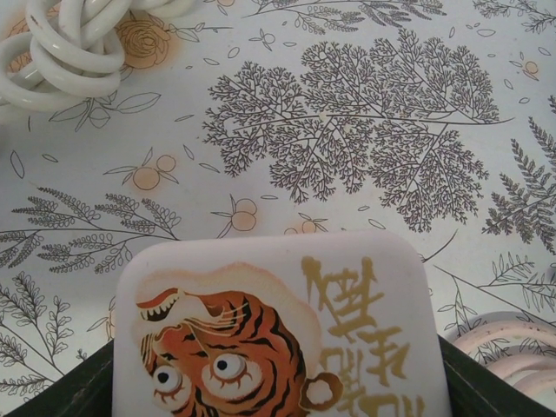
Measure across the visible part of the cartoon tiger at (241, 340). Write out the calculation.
Actual size ≈ 2.9 cm
Endpoints: (139, 340), (318, 340)
Apparent size = 318 − 139 = 179 px
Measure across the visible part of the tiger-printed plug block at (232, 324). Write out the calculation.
Actual size ≈ 5.3 cm
Endpoints: (118, 324), (433, 324)
Apparent size = 433 − 118 = 315 px
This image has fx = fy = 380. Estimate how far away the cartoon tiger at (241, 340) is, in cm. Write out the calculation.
Depth = focal length × actual size ÷ apparent size = 380 × 2.9 ÷ 179 = 6.2 cm
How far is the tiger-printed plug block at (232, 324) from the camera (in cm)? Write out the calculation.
Depth = focal length × actual size ÷ apparent size = 380 × 5.3 ÷ 315 = 6.4 cm
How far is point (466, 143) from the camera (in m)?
0.193
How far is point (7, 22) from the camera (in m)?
0.174
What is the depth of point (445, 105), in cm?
19.5
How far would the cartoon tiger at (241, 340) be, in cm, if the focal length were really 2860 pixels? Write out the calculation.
Depth = focal length × actual size ÷ apparent size = 2860 × 2.9 ÷ 179 = 46.3 cm
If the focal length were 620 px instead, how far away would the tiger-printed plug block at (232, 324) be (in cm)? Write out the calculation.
Depth = focal length × actual size ÷ apparent size = 620 × 5.3 ÷ 315 = 10.4 cm
